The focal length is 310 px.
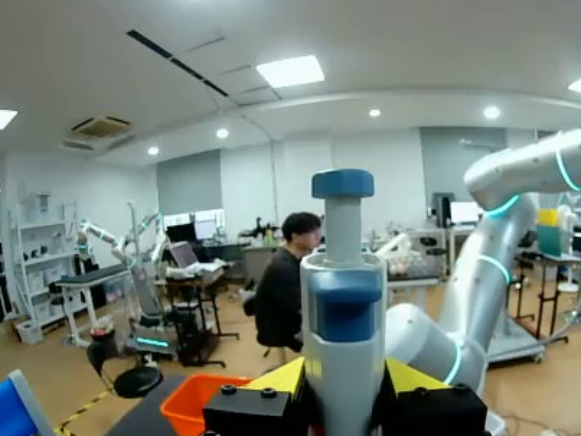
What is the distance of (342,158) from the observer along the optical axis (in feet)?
16.928

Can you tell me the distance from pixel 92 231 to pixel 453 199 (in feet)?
16.958

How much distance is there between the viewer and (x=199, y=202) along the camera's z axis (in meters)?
5.738

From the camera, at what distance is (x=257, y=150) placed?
548.9 centimetres

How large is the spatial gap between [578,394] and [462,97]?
11.756ft

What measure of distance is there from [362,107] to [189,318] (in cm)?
334.8

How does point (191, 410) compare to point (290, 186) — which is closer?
point (191, 410)

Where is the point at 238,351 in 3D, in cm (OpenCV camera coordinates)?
(-50.1, 118.1, 255.8)

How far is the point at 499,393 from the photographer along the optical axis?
129.9 centimetres

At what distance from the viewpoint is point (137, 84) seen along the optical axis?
2670mm

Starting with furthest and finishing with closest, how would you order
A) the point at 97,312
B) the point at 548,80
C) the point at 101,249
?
1. the point at 101,249
2. the point at 97,312
3. the point at 548,80

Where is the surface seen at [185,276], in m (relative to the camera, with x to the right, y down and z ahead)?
(-0.832, 0.434, 2.269)

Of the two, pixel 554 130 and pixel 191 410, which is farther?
pixel 554 130

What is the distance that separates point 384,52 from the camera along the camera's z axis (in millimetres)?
2555

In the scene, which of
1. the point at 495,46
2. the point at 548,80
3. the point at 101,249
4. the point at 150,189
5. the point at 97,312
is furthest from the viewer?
the point at 150,189

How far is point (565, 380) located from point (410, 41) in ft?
9.775

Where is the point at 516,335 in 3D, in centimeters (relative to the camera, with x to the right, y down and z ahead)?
(170.7, 88.5, 174.4)

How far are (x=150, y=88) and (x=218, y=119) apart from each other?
1256 mm

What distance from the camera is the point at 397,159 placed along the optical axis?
498.4 cm

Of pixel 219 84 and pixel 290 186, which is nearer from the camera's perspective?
pixel 219 84

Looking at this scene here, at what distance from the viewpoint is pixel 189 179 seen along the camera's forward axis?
18.912 feet

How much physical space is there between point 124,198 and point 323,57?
4588 mm

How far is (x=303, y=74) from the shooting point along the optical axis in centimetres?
294.7
